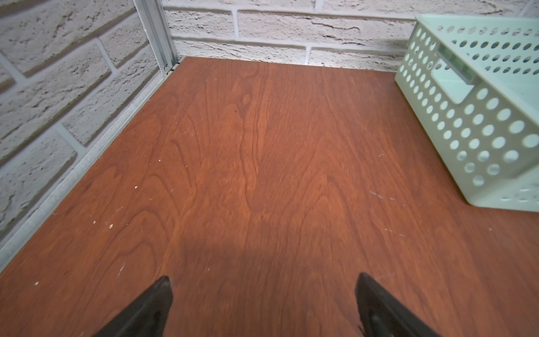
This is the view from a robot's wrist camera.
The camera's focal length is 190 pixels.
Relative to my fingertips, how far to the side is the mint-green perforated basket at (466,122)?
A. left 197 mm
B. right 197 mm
B
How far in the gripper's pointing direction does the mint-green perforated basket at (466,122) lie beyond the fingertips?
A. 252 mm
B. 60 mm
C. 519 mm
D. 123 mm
D
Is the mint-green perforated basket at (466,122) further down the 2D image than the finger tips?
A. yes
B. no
B
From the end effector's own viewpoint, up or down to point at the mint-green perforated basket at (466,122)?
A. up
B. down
A
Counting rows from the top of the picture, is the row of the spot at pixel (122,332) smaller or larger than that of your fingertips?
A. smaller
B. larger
B
